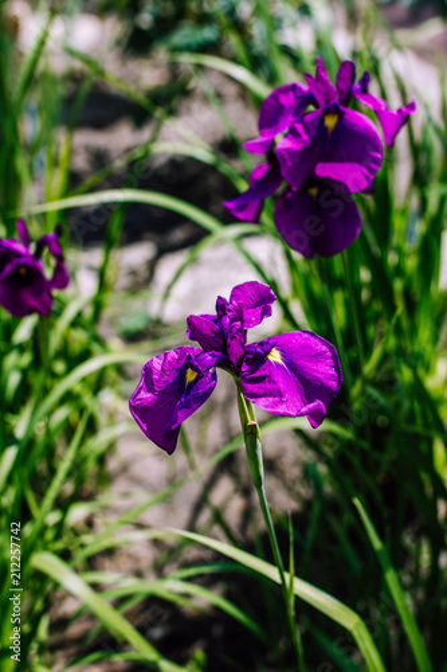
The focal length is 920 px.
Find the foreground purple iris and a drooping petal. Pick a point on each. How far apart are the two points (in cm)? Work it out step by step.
Foreground purple iris: pixel (253, 368), depth ≈ 53.6 cm
Drooping petal: pixel (169, 394), depth ≈ 54.0 cm
Offset in the image plane ≈ 5.1 cm
Depth offset = 54.0 - 53.6 = 0.4 cm
Total distance = √(offset in the image plane² + depth offset²) = √(5.1² + 0.4²) = 5.1 cm
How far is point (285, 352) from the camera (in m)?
0.540
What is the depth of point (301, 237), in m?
0.643
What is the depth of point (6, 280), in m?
0.760
